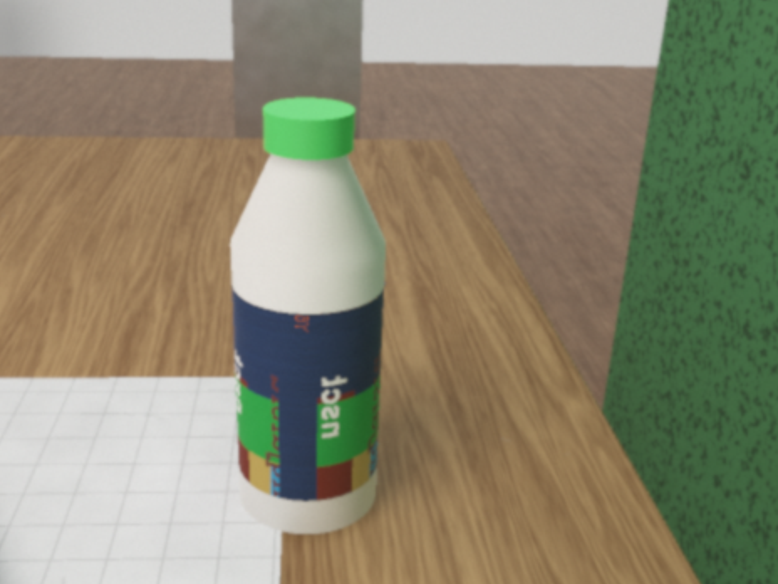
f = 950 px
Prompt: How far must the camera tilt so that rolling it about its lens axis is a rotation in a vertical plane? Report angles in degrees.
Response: 24 degrees

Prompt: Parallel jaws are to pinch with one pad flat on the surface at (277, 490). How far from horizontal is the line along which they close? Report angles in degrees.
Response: 1 degree

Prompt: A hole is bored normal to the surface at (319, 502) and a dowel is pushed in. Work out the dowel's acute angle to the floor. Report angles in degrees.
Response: 1 degree

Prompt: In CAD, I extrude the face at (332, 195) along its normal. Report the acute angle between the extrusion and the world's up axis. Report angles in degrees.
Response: 65 degrees

